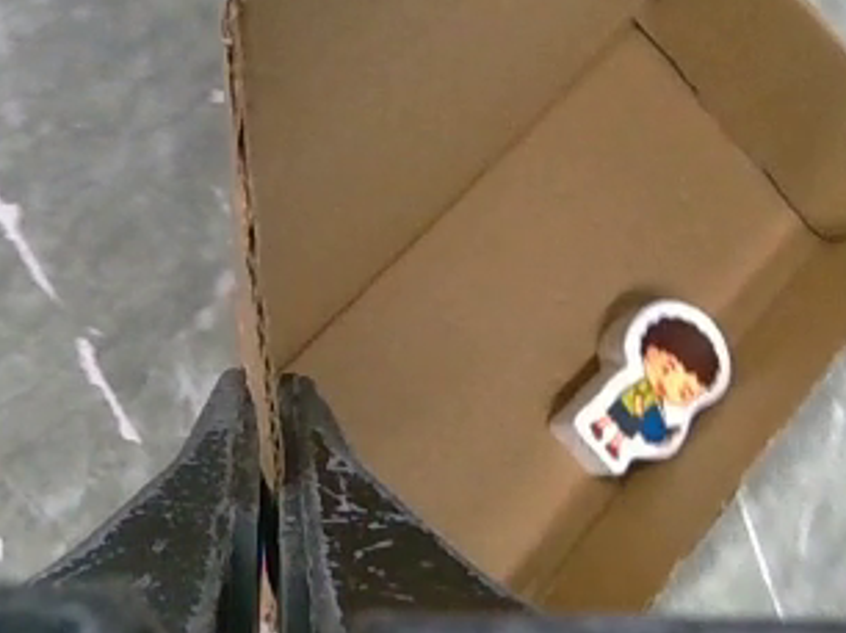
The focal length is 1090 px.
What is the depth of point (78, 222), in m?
0.289
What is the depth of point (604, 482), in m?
0.291
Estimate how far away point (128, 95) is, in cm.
30.3
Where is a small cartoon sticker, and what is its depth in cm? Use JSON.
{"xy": [637, 413], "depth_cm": 28.0}
